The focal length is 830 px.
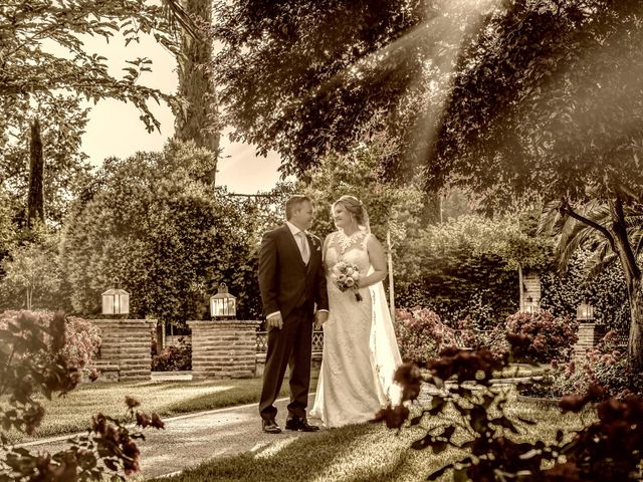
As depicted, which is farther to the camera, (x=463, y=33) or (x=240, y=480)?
(x=463, y=33)

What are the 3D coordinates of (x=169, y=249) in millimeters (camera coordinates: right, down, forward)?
(-3999, 224, 21875)

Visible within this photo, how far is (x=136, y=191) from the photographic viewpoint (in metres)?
21.9

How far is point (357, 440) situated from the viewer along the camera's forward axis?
21.9ft

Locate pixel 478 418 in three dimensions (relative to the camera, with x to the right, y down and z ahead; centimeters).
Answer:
(51, 58, 272)

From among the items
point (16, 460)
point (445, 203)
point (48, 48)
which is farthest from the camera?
point (445, 203)

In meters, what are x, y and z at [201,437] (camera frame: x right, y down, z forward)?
(-1.08, 1.77, 7.50)

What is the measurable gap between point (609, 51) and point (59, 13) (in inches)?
192

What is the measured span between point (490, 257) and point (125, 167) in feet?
37.2

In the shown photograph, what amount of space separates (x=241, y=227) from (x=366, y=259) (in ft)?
50.3

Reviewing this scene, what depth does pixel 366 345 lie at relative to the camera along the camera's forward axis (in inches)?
320

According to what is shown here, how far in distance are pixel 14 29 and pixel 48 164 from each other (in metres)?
32.0

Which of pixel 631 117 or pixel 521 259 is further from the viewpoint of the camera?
pixel 521 259

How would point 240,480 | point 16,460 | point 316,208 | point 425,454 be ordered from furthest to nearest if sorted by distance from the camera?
1. point 316,208
2. point 425,454
3. point 240,480
4. point 16,460

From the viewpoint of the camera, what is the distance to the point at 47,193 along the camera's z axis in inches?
1495

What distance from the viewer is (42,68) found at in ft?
29.9

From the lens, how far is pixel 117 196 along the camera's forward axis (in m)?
21.9

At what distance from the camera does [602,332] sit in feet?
63.0

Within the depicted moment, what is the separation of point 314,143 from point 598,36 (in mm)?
3026

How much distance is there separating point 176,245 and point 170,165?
87.9 inches

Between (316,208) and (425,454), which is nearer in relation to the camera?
(425,454)

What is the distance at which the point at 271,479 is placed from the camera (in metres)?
5.09

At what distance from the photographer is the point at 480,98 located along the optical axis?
25.0 feet
